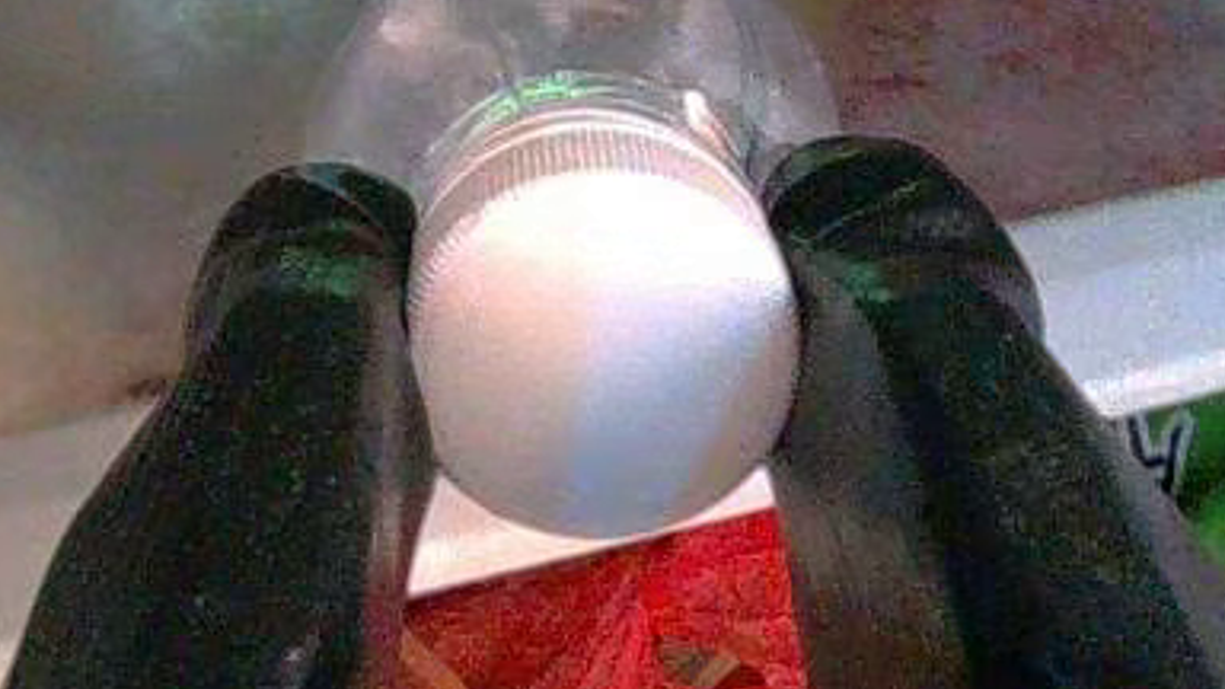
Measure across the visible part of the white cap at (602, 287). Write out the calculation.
True span ≈ 2.9 cm
Edge pixels: (602, 113), (602, 534)
Span in the image = 534 - 113 = 421 px
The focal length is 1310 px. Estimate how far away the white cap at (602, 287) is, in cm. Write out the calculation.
Depth = focal length * true span / span in the image = 1310 * 2.9 / 421 = 9.0 cm
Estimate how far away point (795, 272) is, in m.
0.087
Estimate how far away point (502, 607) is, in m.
0.326
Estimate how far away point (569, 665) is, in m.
0.314
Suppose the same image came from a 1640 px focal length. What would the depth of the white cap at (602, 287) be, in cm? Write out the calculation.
Depth = focal length * true span / span in the image = 1640 * 2.9 / 421 = 11.3 cm
